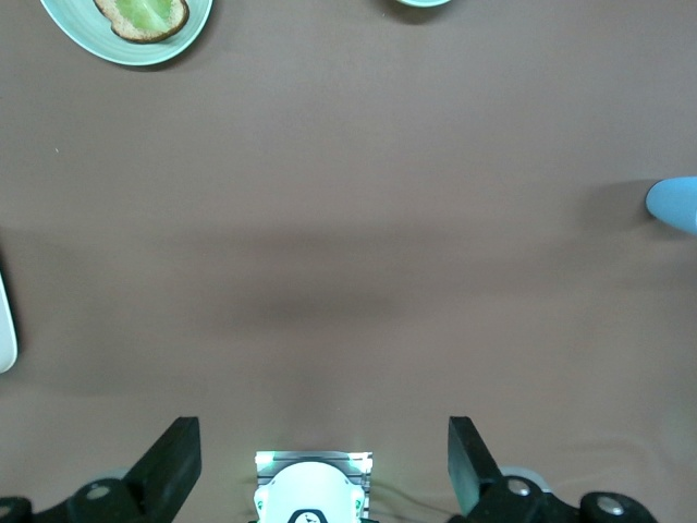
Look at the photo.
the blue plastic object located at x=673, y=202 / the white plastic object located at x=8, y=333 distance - 93.3cm
